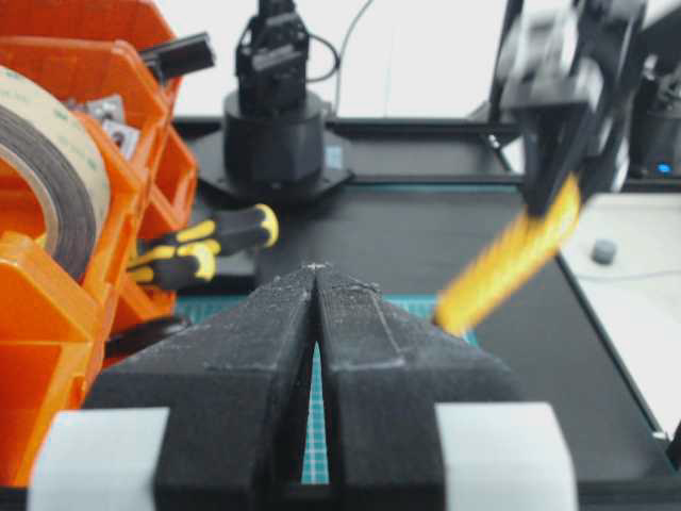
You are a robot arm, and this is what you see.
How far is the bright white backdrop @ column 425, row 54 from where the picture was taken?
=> about 61.8 in
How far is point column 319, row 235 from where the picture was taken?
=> about 28.7 in
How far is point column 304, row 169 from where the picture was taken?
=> about 30.6 in
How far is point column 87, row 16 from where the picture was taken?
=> about 25.9 in
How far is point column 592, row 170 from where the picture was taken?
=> about 13.8 in
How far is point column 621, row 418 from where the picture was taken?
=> about 21.1 in
